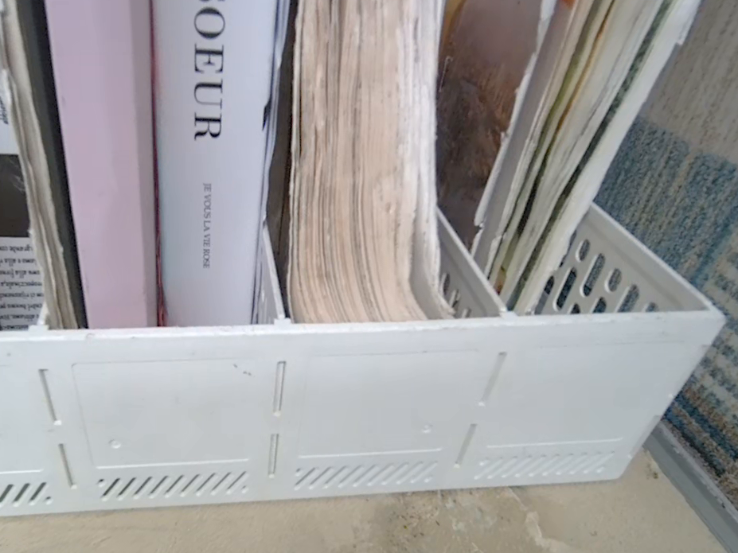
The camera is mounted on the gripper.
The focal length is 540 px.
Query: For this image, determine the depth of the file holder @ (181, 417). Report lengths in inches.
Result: Around 7.2 inches
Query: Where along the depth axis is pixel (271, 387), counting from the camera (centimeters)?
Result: Around 18.8 centimeters
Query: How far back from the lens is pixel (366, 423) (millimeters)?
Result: Around 210 millimeters
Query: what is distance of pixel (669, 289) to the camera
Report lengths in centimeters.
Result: Around 24.4 centimeters
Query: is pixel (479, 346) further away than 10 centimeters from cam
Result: Yes
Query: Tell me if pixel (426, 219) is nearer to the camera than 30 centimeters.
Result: Yes
